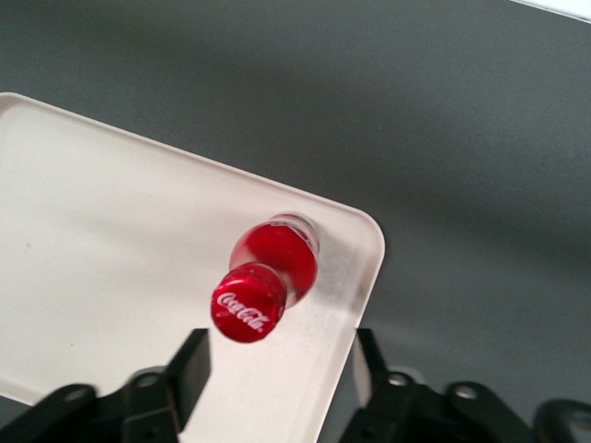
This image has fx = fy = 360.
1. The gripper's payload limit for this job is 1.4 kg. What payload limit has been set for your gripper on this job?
The payload limit is 1.4 kg.
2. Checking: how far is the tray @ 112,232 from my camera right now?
Approx. 322 millimetres.
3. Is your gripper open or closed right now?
It is open.
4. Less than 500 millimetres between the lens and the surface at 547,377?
Yes.
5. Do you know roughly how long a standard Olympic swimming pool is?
A standard Olympic swimming pool is 50 metres long.
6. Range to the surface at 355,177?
Approx. 314 millimetres.
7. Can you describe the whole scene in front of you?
A pale tray rests on a dark grey surface, with a small red-capped Coca-Cola bottle standing on it. The two black fingers of my gripper reach in from the bottom of the view.
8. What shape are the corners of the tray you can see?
The tray's corners are rounded.
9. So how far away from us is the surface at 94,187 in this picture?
Approx. 320 millimetres.
